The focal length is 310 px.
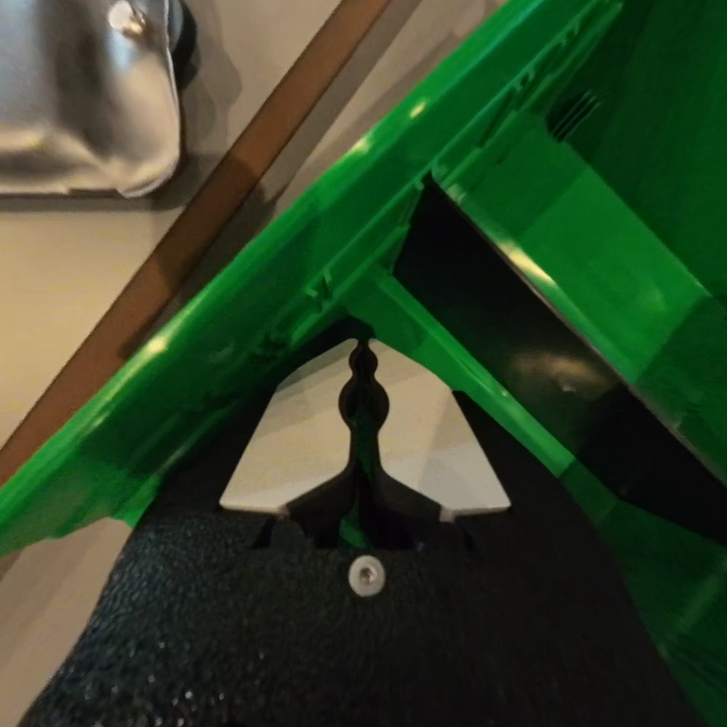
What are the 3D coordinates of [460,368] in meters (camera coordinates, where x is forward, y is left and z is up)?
(0.172, -0.054, -0.003)

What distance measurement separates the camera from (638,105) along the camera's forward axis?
14.8cm

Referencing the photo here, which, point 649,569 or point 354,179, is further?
point 649,569

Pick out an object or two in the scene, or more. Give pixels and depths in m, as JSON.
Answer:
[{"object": "brown strip", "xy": [220, 189], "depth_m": 0.137}, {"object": "green divider", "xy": [452, 354], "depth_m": 0.171}, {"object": "green plastic bin", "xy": [251, 314], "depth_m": 0.070}]

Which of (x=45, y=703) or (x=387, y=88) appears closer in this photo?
(x=45, y=703)

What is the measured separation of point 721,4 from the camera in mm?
113

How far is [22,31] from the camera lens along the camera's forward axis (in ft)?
0.362

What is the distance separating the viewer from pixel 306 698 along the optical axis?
3.8cm

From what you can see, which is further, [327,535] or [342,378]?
[327,535]

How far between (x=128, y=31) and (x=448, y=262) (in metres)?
0.144

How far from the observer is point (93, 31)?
0.112 meters

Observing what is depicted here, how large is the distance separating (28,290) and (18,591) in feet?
0.469

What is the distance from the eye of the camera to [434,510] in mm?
64

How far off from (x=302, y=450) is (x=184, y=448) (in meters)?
0.049

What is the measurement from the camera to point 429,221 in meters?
0.106

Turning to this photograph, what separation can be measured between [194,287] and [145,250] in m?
0.023

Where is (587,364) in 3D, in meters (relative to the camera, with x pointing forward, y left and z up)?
(0.104, -0.076, 0.000)

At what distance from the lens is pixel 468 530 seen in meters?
0.060
